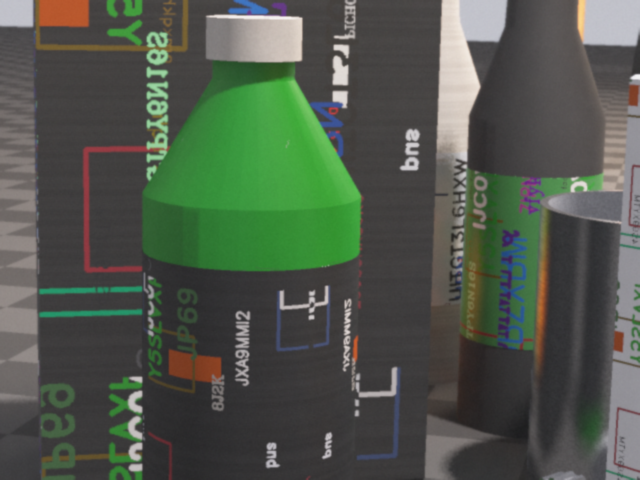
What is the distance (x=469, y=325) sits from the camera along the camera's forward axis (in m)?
0.63

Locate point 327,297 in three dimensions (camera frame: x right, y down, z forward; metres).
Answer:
(0.002, 0.018, 0.436)

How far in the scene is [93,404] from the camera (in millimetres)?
534

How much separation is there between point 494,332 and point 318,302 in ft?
0.66

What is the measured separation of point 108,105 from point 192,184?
10.0 centimetres

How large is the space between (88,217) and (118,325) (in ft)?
0.14

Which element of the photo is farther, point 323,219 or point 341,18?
point 341,18

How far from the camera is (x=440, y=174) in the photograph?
0.68 meters

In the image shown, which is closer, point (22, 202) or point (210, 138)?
point (210, 138)

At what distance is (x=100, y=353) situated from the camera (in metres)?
0.53

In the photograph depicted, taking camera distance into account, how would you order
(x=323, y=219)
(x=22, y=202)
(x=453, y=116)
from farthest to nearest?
(x=22, y=202), (x=453, y=116), (x=323, y=219)

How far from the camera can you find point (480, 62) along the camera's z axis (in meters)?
3.63

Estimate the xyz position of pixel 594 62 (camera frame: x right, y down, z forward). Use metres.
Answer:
(0.725, -0.469, 3.758)

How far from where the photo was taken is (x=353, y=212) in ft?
1.45

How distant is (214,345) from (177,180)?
51mm

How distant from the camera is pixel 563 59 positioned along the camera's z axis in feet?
1.98

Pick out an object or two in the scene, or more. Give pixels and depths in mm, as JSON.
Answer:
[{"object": "bottle", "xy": [250, 277], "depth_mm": 425}]

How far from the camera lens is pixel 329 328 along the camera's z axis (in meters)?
0.44
